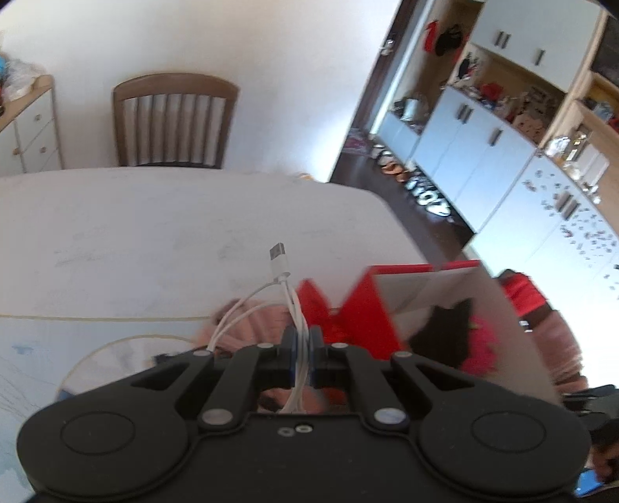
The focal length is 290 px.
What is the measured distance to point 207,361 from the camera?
0.086 metres

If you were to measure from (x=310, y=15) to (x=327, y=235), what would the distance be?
35.59 inches

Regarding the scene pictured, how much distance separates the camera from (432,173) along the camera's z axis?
2243 millimetres

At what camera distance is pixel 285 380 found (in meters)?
0.096

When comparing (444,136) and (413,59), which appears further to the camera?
(413,59)

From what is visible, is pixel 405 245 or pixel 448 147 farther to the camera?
pixel 448 147

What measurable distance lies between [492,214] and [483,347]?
180.9cm

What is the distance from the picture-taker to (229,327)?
0.275 m

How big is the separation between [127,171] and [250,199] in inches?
9.23

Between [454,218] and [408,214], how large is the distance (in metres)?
0.426

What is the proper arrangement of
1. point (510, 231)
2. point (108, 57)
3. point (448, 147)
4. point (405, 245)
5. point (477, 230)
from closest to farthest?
point (405, 245) → point (108, 57) → point (510, 231) → point (477, 230) → point (448, 147)

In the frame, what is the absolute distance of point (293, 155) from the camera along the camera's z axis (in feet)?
4.201

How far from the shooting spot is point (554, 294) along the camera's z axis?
127.9 centimetres

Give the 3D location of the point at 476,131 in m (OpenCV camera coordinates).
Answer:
(1.219, -0.892, 1.768)

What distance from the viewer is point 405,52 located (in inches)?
87.89

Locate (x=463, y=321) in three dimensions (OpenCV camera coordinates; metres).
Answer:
(0.182, 0.081, 0.304)

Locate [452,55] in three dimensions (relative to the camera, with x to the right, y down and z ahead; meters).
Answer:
(1.329, -1.848, 2.040)

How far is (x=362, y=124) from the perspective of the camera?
2944 millimetres

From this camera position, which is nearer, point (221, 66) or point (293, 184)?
point (293, 184)

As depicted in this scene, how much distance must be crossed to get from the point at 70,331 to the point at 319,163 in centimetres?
127.1

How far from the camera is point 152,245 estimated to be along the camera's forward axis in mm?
350

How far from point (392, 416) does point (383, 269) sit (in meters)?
0.234

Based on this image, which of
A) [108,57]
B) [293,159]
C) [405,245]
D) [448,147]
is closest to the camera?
[405,245]
